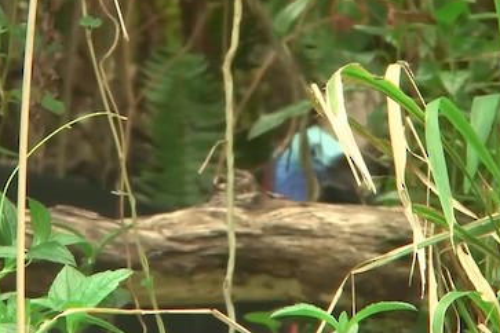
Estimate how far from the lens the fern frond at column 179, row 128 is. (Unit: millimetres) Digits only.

4588

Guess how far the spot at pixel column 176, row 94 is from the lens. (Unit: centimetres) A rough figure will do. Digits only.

463

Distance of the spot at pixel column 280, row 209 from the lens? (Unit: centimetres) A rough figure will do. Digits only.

357

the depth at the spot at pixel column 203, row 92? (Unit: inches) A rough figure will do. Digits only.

183

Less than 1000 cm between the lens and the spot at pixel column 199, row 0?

yes

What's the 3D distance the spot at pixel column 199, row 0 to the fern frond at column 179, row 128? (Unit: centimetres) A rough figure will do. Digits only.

49

